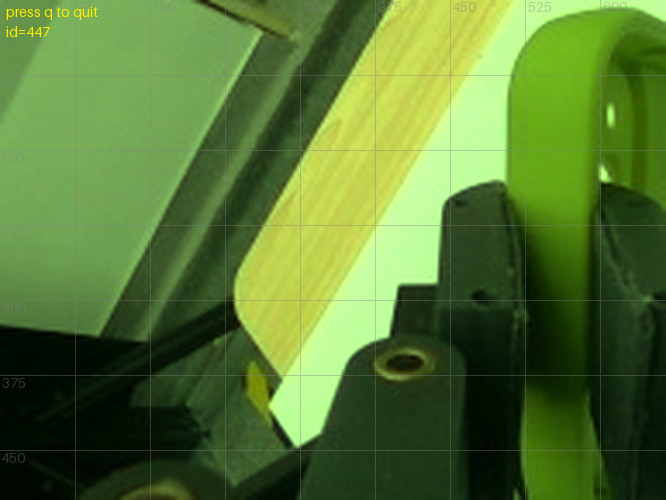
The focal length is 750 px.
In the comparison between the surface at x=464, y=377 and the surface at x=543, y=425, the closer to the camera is the surface at x=464, y=377.
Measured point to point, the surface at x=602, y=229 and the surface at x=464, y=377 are 32 millimetres apart.
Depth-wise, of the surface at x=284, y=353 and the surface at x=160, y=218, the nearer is the surface at x=284, y=353.
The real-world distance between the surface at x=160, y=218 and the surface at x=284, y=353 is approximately 1186 millimetres.
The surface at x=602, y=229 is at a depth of 89 millimetres.
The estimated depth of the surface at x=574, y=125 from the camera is 91 millimetres.
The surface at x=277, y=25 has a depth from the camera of 1449 millimetres.
